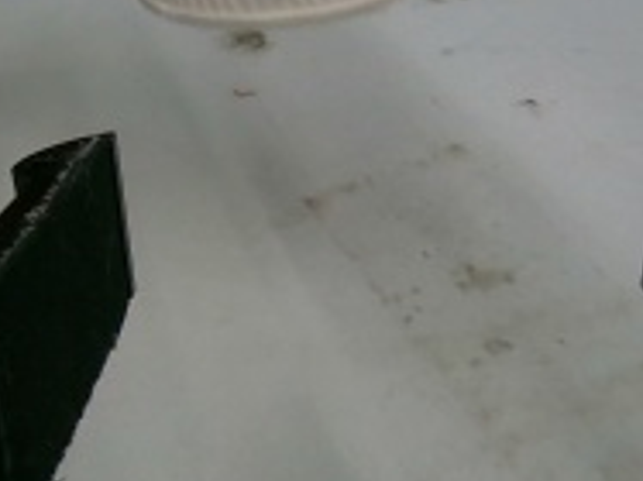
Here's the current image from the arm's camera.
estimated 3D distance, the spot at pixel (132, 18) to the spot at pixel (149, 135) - 126 millimeters.
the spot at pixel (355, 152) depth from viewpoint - 324 millimeters.
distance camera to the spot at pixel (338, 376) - 237 millimeters.
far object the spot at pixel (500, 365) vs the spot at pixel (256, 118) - The spot at pixel (256, 118).
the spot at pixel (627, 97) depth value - 341 millimeters.
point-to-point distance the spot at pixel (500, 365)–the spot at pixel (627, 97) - 172 millimeters.
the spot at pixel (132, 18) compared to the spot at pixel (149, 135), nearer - The spot at pixel (149, 135).
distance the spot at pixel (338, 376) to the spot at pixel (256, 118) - 154 millimeters.
